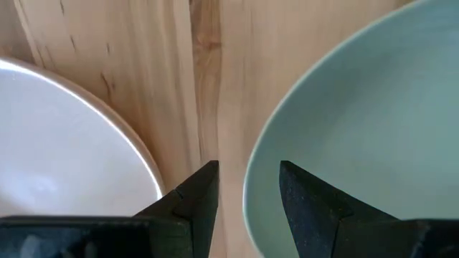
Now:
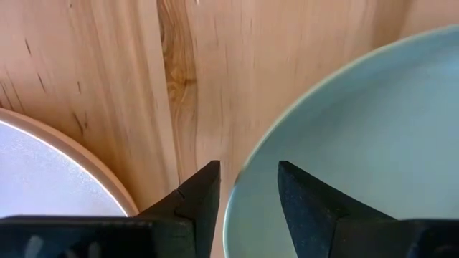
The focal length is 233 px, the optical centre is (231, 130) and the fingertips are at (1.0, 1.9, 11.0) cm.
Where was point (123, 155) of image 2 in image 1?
[148, 118]
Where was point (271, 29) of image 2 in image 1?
out of view
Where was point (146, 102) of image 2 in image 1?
[172, 66]
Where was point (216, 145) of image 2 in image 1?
[236, 111]
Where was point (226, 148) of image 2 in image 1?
[247, 116]
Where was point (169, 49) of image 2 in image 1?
[197, 11]
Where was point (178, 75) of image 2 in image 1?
[204, 38]
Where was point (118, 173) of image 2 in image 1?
[143, 136]
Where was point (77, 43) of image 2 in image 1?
[108, 3]
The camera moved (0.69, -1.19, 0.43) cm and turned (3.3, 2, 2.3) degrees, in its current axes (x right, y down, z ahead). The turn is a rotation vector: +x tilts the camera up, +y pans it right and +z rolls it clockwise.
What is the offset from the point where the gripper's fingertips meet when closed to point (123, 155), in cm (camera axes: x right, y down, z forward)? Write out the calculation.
In image 1: (148, 118)
Lens distortion: small
Without the rotation = (148, 118) rotated by (-3.3, -2, -2.3) degrees = (139, 135)
Shift in y = 135 - 155 = -20 px
Pixels from centre = 135 - 130 = 5 px
Depth = (focal length * move down - pixels from centre * move ahead) / shift = (233 * (-1.19) - 5 * 0.43) / (-20) = (-277.27 - 2.15) / (-20) = -279.42 / (-20) = 14.0 cm
Right of the camera = (x - centre x) * depth / focal length = (123 - 231) * 14.0 / 233 = -6.5 cm
Down from the camera = (y - centre y) * depth / focal length = (155 - 130) * 14.0 / 233 = 1.5 cm
Offset = (right, down, depth) - fingertips = (-6.5, 1.5, 14.0) - (1.0, 1.9, 11.0) = (-7.5, -0.4, 3.0) cm
Between the fingers? no
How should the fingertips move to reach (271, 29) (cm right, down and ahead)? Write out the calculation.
In image 1: out of view, so can't triangulate
Estimated depth ≈ 10.9 cm
Right of the camera = (x - centre x) * depth / focal length = (271 - 231) * 10.9 / 233 = 1.9 cm
Down from the camera = (y - centre y) * depth / focal length = (29 - 130) * 10.9 / 233 = -4.7 cm
Offset = (right, down, depth) - fingertips = (1.9, -4.7, 10.9) - (1.0, 1.9, 11.0) = (0.9, -6.6, -0.1) cm
Between the fingers? no
